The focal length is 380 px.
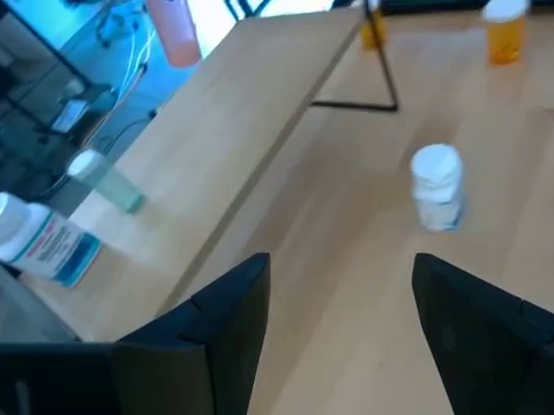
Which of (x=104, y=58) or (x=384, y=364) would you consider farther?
(x=104, y=58)

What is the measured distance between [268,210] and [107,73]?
3840 millimetres

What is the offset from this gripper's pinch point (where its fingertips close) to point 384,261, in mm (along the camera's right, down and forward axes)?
(92, 35, 268)

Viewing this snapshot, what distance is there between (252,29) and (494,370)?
49.4cm

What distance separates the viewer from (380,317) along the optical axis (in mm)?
347

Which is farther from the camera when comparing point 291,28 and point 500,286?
point 291,28

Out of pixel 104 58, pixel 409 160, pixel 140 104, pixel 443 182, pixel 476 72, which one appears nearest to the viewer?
pixel 443 182

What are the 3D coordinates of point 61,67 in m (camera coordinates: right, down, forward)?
(-2.087, -1.367, 3.801)

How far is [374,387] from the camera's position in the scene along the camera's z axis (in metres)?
0.32

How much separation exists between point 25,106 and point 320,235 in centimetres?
392.1

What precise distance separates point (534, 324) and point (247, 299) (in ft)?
0.19

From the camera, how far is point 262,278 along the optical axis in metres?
0.10

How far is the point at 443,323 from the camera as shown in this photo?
0.08 metres

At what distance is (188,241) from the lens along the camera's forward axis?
0.31 m

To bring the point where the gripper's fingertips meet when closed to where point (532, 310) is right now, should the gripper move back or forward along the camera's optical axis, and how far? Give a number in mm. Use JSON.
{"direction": "back", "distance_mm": 40}

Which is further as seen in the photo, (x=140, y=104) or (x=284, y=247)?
(x=140, y=104)

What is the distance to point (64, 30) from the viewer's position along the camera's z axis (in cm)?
399.7

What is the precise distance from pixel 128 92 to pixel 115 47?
3.612ft

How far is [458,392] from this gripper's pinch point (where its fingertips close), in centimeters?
4.2

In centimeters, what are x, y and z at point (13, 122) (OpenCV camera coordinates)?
(-217.0, -70.1, 325.1)

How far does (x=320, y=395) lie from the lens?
33.3cm

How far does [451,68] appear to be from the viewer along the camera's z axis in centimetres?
48.6

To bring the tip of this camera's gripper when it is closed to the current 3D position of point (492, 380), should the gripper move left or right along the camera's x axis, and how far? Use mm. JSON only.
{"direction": "right", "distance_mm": 21}

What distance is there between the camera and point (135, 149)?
1.409 feet

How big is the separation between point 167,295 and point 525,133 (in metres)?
0.39

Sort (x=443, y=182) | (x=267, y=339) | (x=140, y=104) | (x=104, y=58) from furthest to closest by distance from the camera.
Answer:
1. (x=104, y=58)
2. (x=140, y=104)
3. (x=267, y=339)
4. (x=443, y=182)

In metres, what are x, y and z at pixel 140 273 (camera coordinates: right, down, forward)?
(-0.110, 0.054, 0.311)
